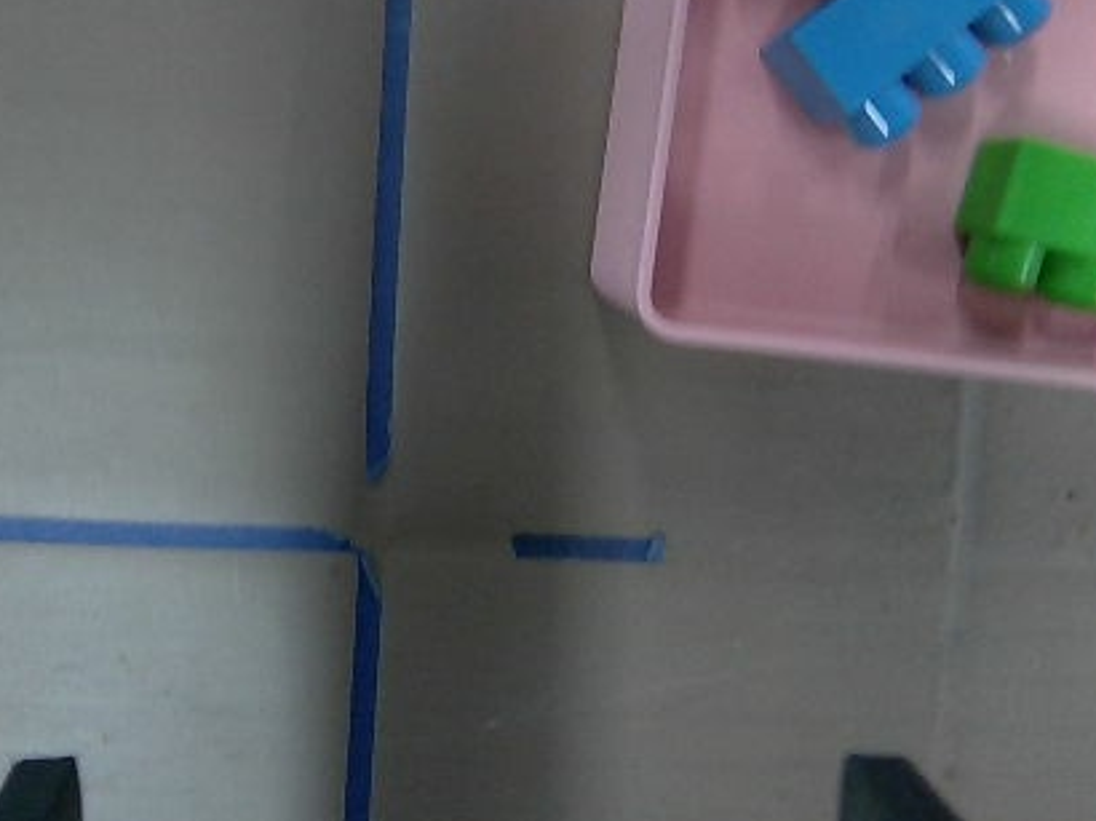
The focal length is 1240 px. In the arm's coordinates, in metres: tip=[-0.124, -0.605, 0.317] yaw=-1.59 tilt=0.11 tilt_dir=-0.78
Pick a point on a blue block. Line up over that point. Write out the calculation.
Blue block: at (904, 33)
Spot straight below the gripper: (350, 448)
Gap right in the picture ~ 0.203 m
Gap up in the picture ~ 0.152 m
Picture right, in the arm's axes = (cos(yaw), sin(yaw)) = (cos(-1.59), sin(-1.59)) = (-0.019, -1.000)
Picture up, in the arm's axes = (-sin(yaw), cos(yaw)) = (1.000, -0.019)
Move = gap right * picture right + gap up * picture up = 0.203 * (-0.019, -1.000) + 0.152 * (1.000, -0.019) = (0.148, -0.206) m
New position = tip + move = (-0.124, -0.605) + (0.148, -0.206) = (0.024, -0.811) m
Distance to move = sqrt(0.148**2 + (-0.206)**2) = 0.254 m
Lined up before moving (within 0.02 m)? 0.254 >= 0.02, so no
